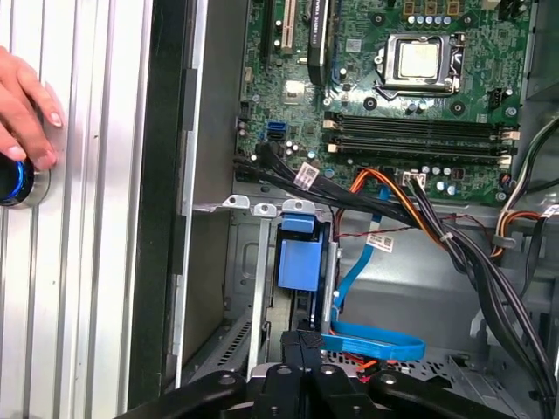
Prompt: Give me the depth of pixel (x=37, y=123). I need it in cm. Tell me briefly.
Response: 36.8 centimetres from the camera.

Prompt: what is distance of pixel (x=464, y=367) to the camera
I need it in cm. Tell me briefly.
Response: Roughly 31.3 centimetres.

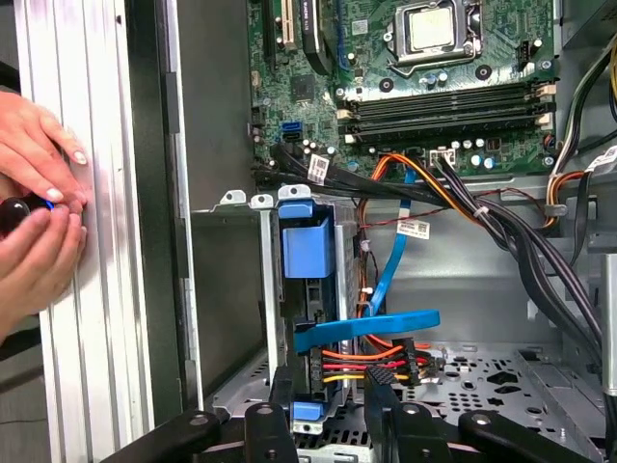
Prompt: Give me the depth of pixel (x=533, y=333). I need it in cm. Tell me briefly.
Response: 31.8 centimetres from the camera.

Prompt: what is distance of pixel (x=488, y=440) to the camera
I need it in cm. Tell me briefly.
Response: Roughly 9.9 centimetres.

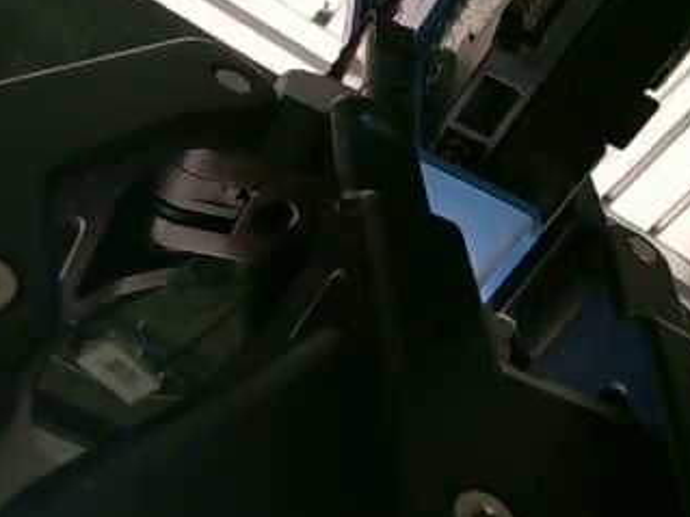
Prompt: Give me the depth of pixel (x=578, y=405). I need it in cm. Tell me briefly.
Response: 9.3 centimetres from the camera.

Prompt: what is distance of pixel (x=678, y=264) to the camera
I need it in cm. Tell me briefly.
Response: Roughly 52.7 centimetres.

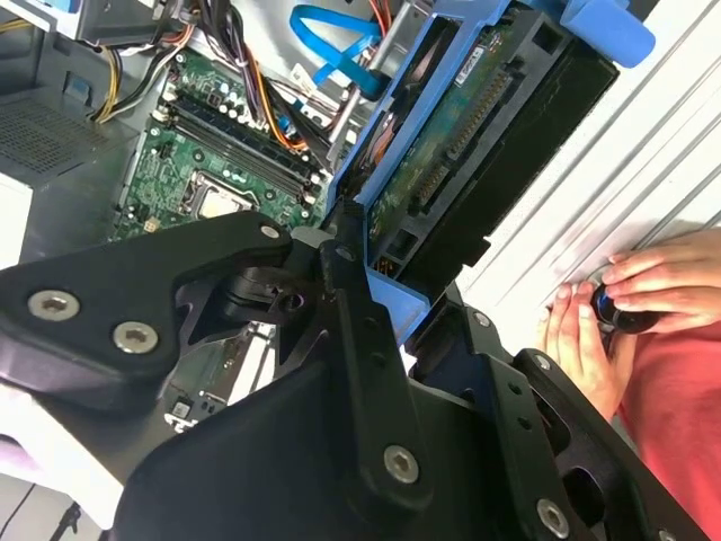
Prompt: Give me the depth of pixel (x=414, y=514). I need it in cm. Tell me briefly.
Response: 6.1 centimetres from the camera.

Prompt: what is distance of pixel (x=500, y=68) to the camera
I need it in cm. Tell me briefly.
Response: Roughly 10.6 centimetres.

